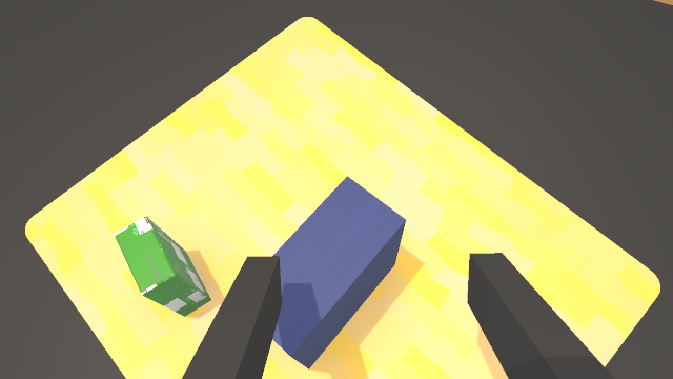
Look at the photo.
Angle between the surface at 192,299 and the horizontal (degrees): 90
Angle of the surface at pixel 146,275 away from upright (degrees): 90
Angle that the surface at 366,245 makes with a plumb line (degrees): 90
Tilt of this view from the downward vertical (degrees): 25
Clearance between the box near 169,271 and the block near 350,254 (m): 0.04
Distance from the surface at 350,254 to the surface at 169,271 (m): 0.09
